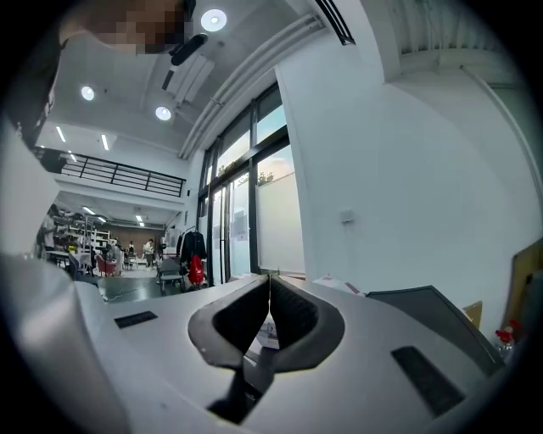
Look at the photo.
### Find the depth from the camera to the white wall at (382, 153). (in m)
0.714 meters

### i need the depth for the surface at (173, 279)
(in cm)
203.1 centimeters

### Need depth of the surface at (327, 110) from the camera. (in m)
1.023 meters

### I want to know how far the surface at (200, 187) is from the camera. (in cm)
405.2 centimeters

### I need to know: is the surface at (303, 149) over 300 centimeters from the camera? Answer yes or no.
no

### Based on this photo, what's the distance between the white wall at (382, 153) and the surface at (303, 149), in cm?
70.7 centimeters

